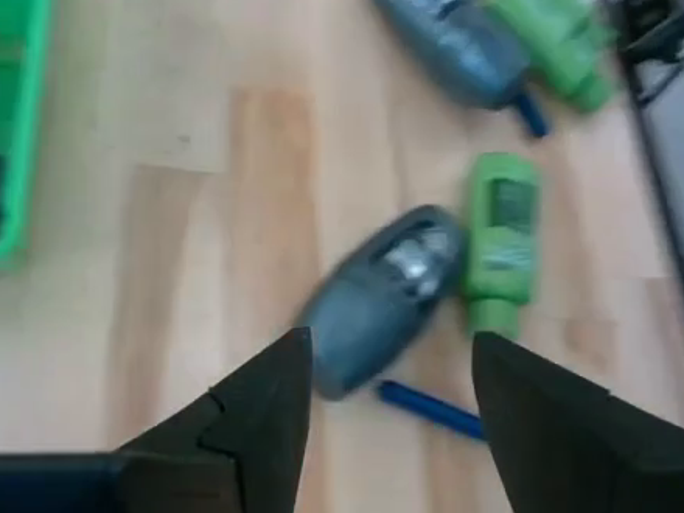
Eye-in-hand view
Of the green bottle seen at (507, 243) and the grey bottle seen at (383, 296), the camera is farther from the green bottle.
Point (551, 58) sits 31.0 centimetres from the camera.
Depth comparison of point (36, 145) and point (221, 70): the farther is point (221, 70).
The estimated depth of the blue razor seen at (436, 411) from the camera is 22.6 centimetres.
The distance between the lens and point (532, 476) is 7.9 centimetres.
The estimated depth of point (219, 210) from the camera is 22.7 centimetres.
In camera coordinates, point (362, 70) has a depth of 28.1 centimetres.
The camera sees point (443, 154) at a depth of 28.1 centimetres.
